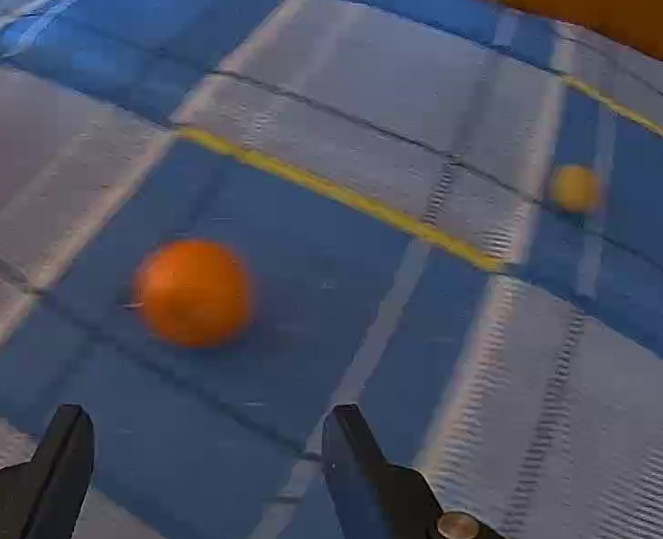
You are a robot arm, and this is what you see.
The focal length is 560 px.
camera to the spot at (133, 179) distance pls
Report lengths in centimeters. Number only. 24.9
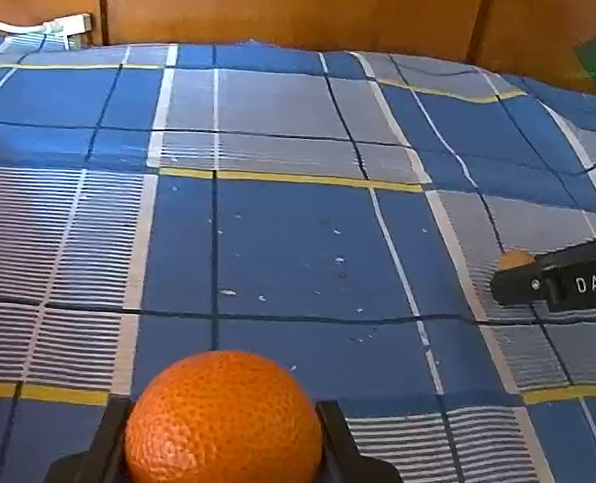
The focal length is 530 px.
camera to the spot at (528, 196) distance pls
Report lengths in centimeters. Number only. 35.4
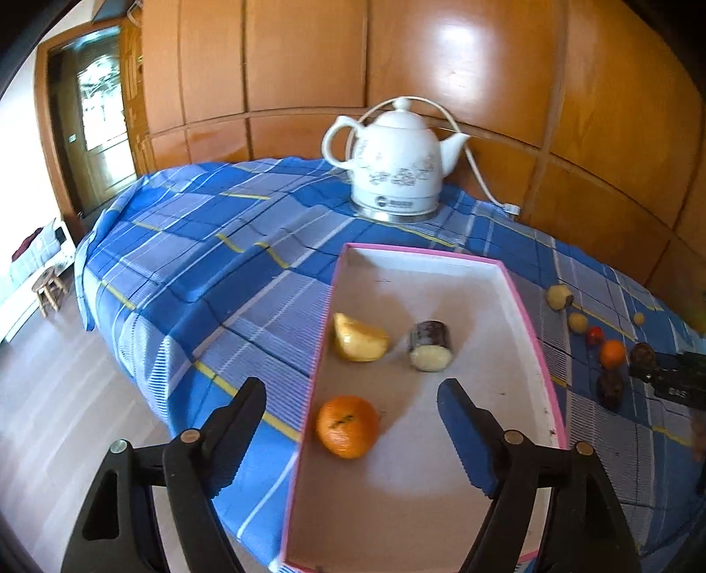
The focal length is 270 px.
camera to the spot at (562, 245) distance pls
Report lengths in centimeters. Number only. 40.9
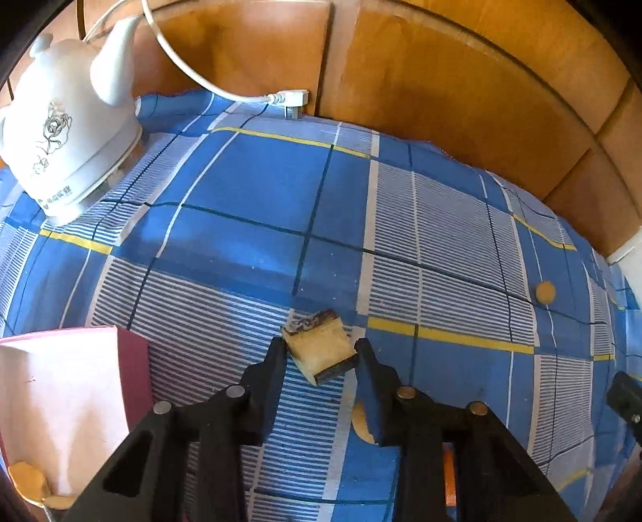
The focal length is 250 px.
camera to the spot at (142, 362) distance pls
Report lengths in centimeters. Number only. 10.0
